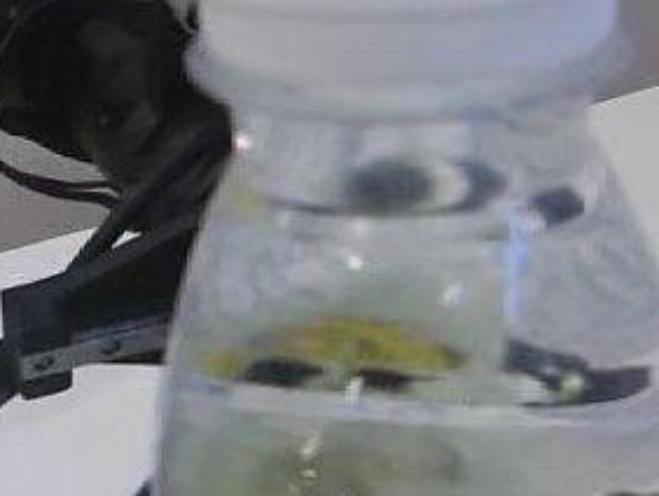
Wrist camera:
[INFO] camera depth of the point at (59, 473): 65.7 centimetres.
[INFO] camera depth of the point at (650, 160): 85.2 centimetres.
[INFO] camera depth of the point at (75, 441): 67.9 centimetres.
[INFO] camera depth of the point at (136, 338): 31.4 centimetres.
